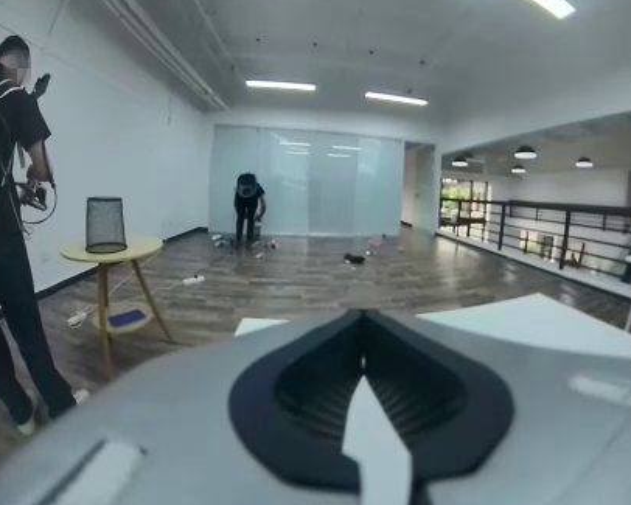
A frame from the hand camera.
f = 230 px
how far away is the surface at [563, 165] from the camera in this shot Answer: 3077 mm
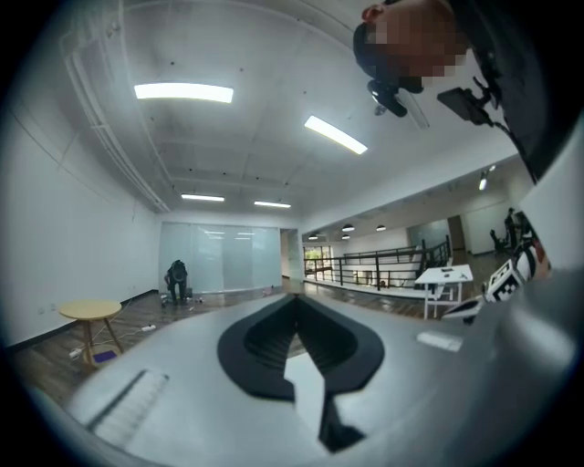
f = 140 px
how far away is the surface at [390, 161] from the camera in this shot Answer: 2381 mm
